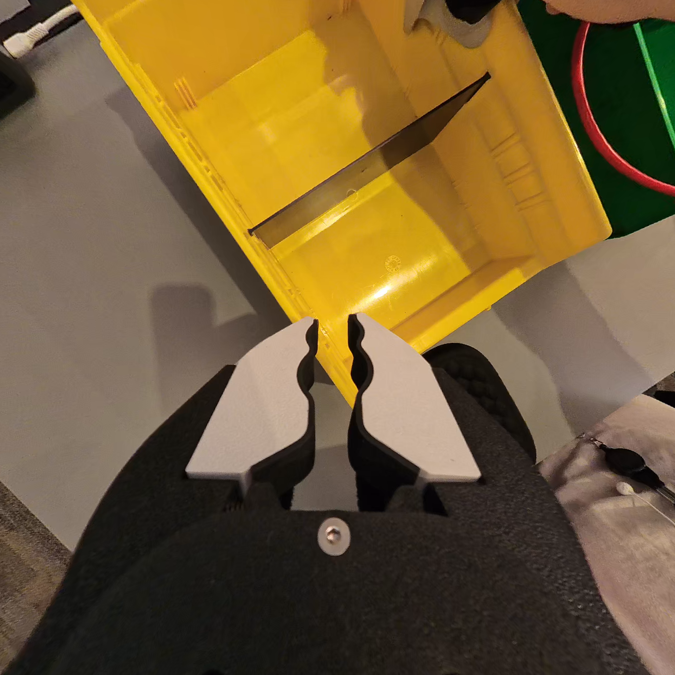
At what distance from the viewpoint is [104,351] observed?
0.258 metres

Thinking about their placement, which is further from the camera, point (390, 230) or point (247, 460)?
point (390, 230)

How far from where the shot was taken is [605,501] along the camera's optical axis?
28.8cm

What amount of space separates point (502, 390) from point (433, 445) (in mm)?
269

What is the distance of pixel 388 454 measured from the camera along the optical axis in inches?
2.65

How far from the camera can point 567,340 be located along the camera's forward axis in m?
0.314

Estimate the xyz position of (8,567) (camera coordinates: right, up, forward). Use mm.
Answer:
(-1161, -814, 1000)

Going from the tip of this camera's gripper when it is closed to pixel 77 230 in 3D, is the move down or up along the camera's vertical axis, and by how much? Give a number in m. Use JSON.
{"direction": "up", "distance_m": 0.083}

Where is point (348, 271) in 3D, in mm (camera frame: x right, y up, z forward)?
(11, 64, 274)

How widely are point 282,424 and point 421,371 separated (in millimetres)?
48

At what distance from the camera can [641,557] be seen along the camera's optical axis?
0.829 feet

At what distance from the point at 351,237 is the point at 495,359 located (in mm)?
200

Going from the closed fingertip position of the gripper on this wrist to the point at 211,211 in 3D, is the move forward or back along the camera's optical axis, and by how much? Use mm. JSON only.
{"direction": "forward", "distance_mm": 110}

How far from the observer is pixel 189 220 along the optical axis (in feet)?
0.830

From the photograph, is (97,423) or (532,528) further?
(97,423)

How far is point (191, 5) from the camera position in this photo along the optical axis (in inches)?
7.06

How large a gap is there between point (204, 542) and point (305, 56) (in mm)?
343

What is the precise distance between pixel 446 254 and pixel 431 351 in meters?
0.099

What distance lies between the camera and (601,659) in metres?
0.039

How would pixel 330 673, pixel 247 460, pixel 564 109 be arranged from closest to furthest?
pixel 330 673
pixel 247 460
pixel 564 109

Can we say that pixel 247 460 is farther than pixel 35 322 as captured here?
No

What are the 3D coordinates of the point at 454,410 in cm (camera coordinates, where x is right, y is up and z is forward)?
(3.3, -2.1, 7.9)

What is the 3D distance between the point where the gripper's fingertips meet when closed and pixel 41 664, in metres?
0.124

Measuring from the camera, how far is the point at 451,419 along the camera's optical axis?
76mm

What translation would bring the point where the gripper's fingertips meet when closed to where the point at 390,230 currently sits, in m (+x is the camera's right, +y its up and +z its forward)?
(0.052, 0.096, 0.131)

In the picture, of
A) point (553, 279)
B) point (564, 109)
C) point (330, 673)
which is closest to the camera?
point (330, 673)

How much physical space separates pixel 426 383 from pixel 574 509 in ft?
1.204
